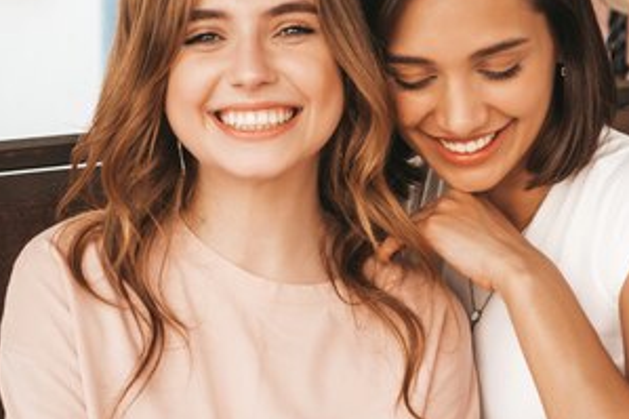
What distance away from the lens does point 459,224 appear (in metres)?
2.08

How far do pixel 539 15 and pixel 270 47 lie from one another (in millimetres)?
330

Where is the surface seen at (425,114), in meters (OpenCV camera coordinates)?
(0.12, -0.10, 2.08)

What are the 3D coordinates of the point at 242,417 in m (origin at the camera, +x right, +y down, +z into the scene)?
(-0.07, 0.20, 1.94)

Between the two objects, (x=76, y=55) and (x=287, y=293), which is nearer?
(x=287, y=293)

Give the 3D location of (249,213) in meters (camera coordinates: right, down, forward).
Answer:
(-0.07, 0.00, 2.03)

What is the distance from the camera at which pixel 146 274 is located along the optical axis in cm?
199

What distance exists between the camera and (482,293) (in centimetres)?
218

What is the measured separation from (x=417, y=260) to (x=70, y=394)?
419 millimetres

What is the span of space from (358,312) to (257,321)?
109mm

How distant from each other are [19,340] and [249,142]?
0.29 meters

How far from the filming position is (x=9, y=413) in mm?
1906

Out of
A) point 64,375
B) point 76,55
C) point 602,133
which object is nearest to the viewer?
point 64,375

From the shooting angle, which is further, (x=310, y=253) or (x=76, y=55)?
(x=76, y=55)

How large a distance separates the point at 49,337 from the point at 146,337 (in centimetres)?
9

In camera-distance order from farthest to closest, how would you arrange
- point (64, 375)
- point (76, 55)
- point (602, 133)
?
point (76, 55), point (602, 133), point (64, 375)

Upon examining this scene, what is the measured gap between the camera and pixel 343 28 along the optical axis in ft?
6.51

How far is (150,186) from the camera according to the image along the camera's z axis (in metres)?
2.07

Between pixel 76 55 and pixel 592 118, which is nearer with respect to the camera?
pixel 592 118

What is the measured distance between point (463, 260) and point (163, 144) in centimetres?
34

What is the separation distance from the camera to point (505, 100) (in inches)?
81.7

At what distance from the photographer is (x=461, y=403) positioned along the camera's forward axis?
2.04 metres

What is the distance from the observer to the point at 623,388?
1.94 meters
